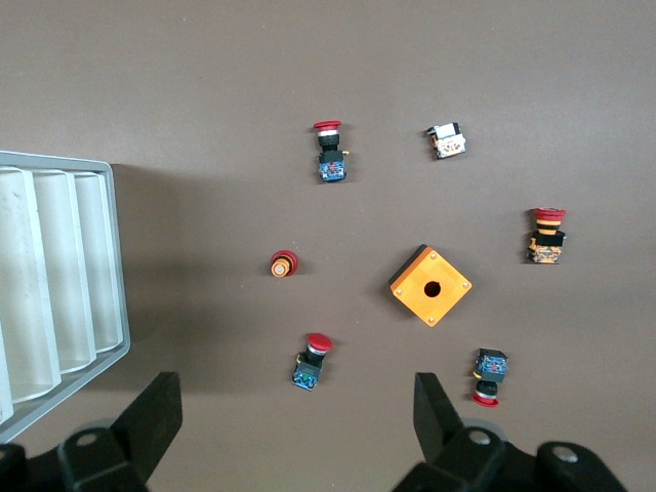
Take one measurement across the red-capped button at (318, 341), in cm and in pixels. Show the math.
Physical size ≈ 3.7 cm
Endpoints: (308, 336), (331, 347)
Size in the image = sqrt((331 - 308)^2 + (347 - 336)^2) = 25 px
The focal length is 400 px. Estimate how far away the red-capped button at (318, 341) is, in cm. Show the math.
Depth = focal length * physical size / size in the image = 400 * 3.7 / 25 = 59.2 cm
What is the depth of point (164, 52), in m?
0.54
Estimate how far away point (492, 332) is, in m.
0.58
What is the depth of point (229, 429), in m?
0.63
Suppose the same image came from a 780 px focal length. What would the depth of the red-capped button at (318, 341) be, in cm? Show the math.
Depth = focal length * physical size / size in the image = 780 * 3.7 / 25 = 115.4 cm
